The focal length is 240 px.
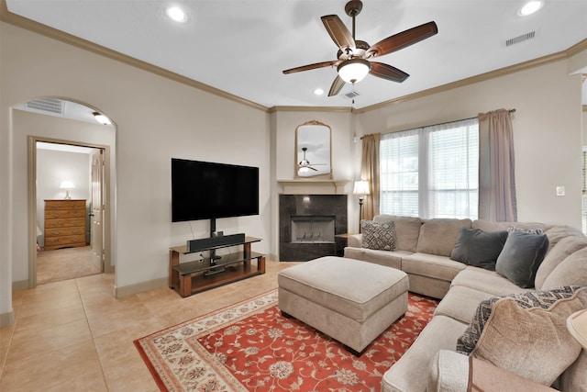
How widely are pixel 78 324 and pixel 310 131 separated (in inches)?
162

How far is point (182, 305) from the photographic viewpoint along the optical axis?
9.11 ft

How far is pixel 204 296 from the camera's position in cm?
303

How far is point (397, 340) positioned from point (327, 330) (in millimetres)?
625

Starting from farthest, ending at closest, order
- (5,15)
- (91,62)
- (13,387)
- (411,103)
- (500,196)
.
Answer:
1. (411,103)
2. (500,196)
3. (91,62)
4. (5,15)
5. (13,387)

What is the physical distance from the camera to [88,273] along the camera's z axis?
3.94m

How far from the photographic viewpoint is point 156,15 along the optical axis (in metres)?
2.29

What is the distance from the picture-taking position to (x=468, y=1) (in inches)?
82.7

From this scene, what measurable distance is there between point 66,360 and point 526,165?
5.19 meters

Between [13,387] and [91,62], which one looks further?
[91,62]

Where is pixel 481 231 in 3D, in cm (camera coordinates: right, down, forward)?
(224, 43, 290)

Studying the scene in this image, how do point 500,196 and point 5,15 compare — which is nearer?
point 5,15

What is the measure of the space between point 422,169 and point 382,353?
3.04m

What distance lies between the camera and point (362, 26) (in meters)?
2.40

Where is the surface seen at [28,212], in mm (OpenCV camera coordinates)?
(-3660, 228, 3375)

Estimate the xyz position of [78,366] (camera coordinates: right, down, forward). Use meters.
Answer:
(-1.57, 1.25, 1.78)

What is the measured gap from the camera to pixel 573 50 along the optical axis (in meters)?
2.78

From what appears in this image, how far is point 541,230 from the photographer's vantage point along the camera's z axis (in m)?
2.56

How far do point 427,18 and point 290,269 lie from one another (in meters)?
2.76

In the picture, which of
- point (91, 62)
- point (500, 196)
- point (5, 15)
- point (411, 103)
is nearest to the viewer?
point (5, 15)

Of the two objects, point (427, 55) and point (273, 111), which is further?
point (273, 111)

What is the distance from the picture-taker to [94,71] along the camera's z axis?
109 inches

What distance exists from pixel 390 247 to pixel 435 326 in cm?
205
